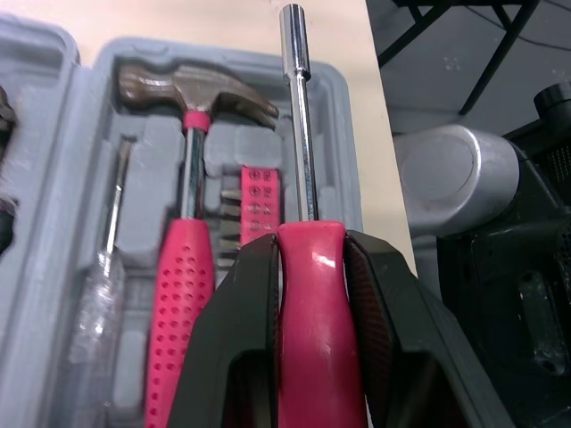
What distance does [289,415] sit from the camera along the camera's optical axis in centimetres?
7.1

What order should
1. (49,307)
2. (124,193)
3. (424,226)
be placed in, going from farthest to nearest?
(424,226) → (124,193) → (49,307)

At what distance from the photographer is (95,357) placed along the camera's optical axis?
0.409ft

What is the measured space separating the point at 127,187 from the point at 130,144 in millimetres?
23

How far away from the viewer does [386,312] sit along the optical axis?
0.063m

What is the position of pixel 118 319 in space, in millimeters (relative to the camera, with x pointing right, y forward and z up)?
(-62, 130, -40)

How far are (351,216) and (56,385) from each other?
12.7cm

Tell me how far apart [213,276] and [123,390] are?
51 mm

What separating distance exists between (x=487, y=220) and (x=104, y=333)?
0.273 m

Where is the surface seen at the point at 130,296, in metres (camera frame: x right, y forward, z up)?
(-0.059, 0.135, -0.033)

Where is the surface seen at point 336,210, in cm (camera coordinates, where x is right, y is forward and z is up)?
(2.4, 15.7, 0.1)

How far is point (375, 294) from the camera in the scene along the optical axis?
0.068 m

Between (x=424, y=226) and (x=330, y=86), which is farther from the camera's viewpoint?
(x=424, y=226)

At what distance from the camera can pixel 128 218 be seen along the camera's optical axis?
0.141m

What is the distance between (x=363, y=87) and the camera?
0.204 metres

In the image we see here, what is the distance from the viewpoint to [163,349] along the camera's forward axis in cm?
12.4

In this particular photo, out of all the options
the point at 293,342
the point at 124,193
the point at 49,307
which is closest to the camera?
the point at 293,342

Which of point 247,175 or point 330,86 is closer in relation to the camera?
point 247,175

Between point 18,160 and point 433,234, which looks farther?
point 433,234

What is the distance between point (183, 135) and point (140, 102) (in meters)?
0.027

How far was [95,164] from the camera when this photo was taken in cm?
14.6

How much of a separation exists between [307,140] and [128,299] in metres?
0.091

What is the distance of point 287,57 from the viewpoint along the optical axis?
4.81 inches
